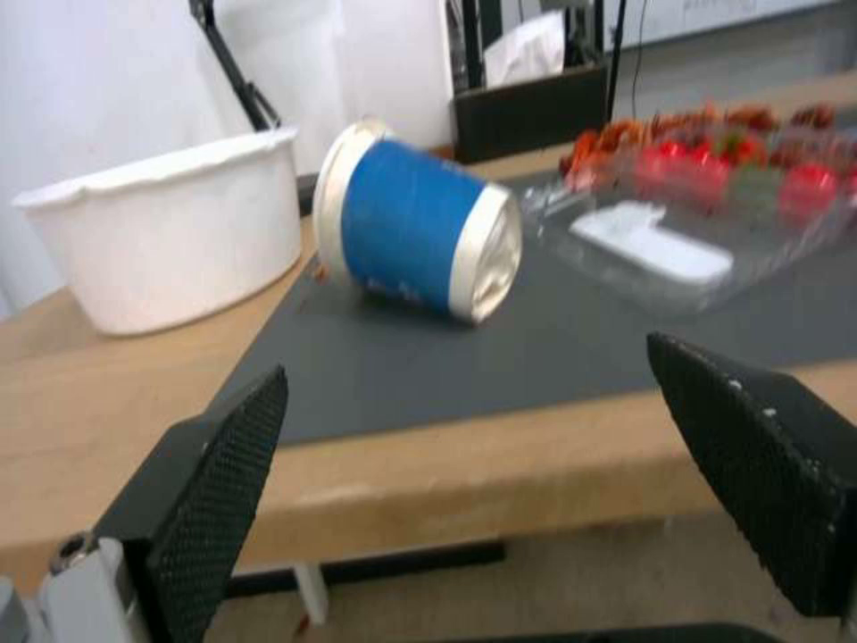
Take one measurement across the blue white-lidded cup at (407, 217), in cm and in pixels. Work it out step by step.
Actual span ≈ 13.3 cm
Opposite edges: (316, 189), (521, 252)
Span in pixels = √((521 - 316)² + (252 - 189)²) = 214 px
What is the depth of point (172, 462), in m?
0.080
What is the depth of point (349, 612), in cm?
101.2
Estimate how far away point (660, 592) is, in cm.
91.6
